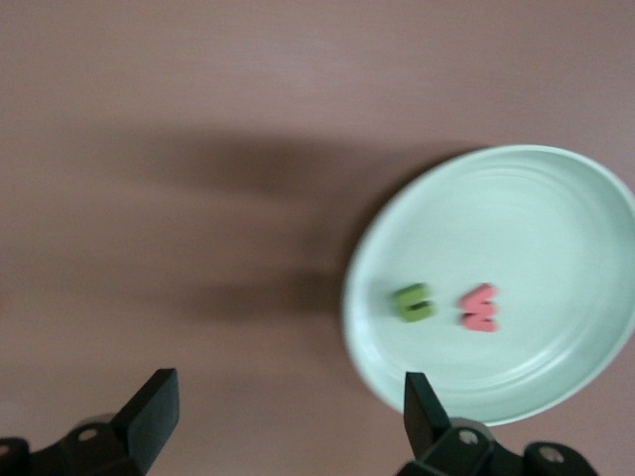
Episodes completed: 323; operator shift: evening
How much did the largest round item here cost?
I can't tell its price from a photo.
how far away is the green plate @ <496, 228> from the camera in this shot
A rough figure will do. Write numbers in words.
two hundred forty-nine millimetres
Is the spot at pixel <280, 119> nearer than 140 millimetres to the camera or not? Return a boolean.
false
the depth at the spot at pixel <18, 153>? A rough figure will do. Write numbers in words.
two hundred nineteen millimetres
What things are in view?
There is a pale green plate, a small green letter-like piece, a small pink letter-like piece, and two black gripper fingers.
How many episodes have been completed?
323 episodes have been completed.
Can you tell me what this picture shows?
A pale mint-green plate holding two small colored letter-like pieces sits on a brownish-pink surface, with black gripper fingers at the bottom edge and a blurry shadow to the left.
